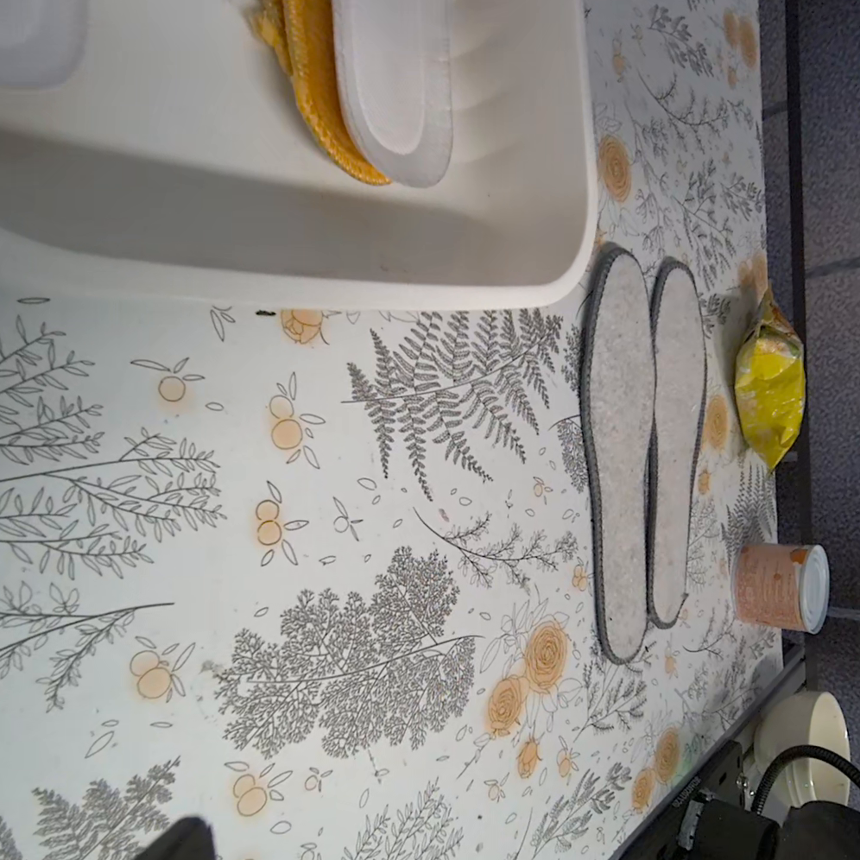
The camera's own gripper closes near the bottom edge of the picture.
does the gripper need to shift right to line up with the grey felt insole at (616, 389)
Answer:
yes
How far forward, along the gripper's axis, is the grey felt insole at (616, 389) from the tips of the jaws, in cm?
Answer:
31.9 centimeters
